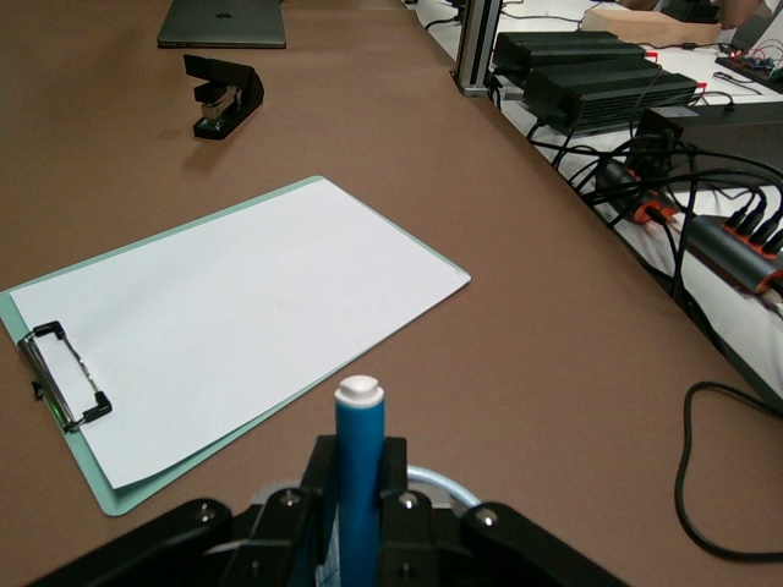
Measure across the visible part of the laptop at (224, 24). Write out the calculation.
Actual size: about 21.2 cm
Opposite edges: (163, 24), (283, 24)
Size in pixels = 283 - 163 = 120 px
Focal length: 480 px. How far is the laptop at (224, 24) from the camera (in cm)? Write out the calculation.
Depth = focal length * actual size / size in pixels = 480 * 21.2 / 120 = 84.8 cm
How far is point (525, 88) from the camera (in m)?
0.73
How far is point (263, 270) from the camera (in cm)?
39.9
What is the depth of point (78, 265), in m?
0.39
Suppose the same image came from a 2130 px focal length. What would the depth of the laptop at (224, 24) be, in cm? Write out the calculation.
Depth = focal length * actual size / size in pixels = 2130 * 21.2 / 120 = 376.3 cm
